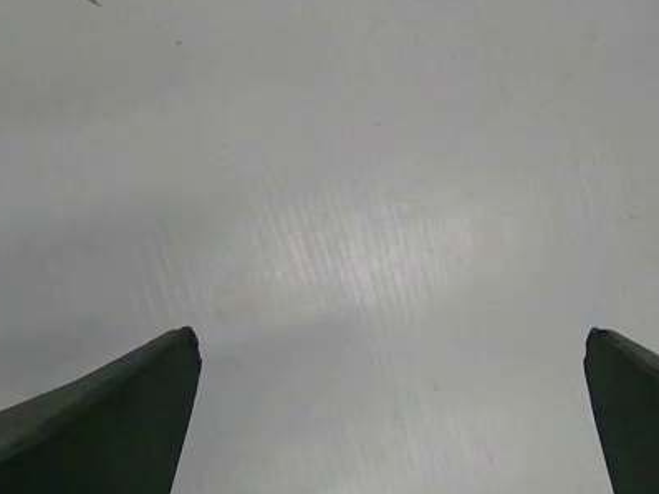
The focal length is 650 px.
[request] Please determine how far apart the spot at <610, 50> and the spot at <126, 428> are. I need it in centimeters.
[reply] Approx. 29.5 cm
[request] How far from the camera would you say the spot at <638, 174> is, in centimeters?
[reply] Approx. 31.4 cm
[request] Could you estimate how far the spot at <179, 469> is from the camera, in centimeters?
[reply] Approx. 26.7 cm
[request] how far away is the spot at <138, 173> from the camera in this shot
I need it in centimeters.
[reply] Approx. 26.9 cm
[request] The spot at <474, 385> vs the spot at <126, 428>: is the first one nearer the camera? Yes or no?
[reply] No
